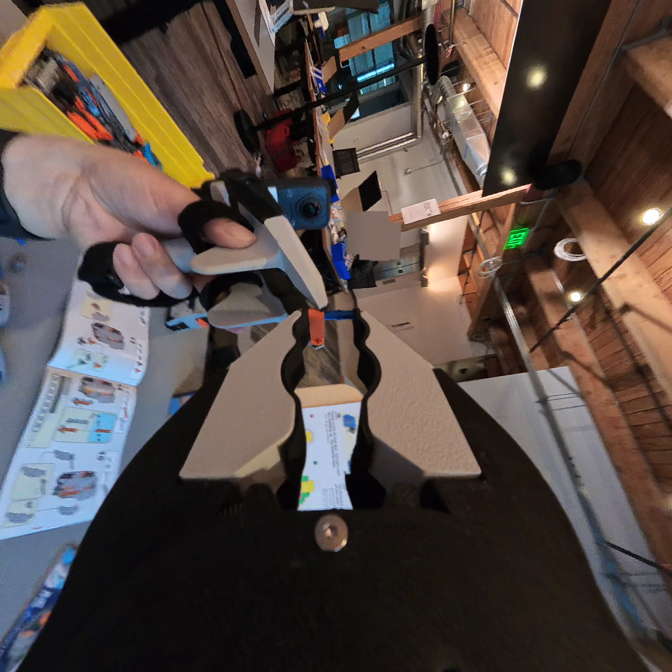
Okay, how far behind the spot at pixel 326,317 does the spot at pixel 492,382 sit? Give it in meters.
4.245 meters.
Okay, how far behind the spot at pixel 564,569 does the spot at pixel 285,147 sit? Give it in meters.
3.449 meters.
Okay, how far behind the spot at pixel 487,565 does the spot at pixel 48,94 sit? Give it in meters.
0.356 meters.
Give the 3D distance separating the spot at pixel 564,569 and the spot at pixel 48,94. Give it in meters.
0.689 meters.
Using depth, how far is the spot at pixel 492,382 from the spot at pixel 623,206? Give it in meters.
2.599 meters.
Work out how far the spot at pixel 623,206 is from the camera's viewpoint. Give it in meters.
2.727 meters.
